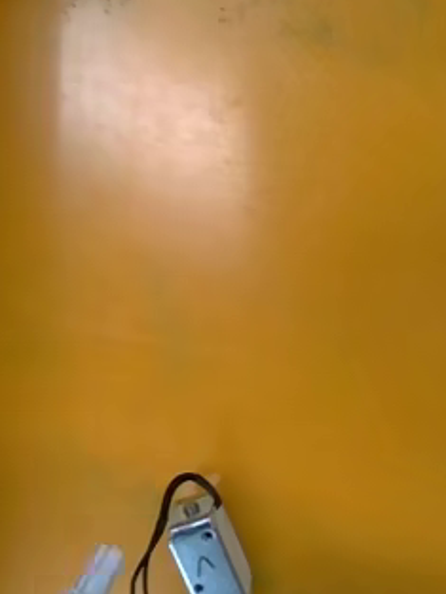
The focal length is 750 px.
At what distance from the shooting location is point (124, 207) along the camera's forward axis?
0.491ft

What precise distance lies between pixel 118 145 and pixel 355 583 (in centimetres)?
10.3

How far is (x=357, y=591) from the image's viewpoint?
0.509 ft

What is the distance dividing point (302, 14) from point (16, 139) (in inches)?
2.38

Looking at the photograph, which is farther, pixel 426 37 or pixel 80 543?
pixel 80 543

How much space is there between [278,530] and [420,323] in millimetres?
53

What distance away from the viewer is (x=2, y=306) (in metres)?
0.155

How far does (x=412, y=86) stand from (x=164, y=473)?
0.092m

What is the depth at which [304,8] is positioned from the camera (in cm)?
14.1

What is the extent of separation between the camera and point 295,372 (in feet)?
0.493

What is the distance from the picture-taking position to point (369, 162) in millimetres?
143

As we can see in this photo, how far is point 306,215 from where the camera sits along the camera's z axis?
0.478 ft

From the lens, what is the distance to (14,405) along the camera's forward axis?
6.21 inches

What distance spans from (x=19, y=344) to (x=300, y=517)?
0.223 feet

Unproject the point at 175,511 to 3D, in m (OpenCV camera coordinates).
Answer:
(-0.010, 0.044, 0.155)

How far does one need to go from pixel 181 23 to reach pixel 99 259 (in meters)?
0.048

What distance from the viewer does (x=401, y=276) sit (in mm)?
145

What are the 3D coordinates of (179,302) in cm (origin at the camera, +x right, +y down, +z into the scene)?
(-0.9, 0.1, 15.1)

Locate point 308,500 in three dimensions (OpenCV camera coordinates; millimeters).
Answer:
(18, 42, 154)
